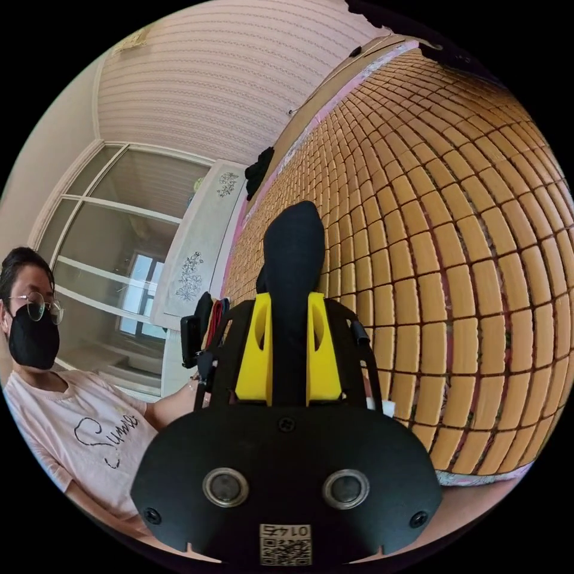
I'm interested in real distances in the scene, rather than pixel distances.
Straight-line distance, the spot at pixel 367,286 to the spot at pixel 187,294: 127.4 cm.
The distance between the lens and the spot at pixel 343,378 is 6.3 cm.
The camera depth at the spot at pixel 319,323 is 9.1 cm.
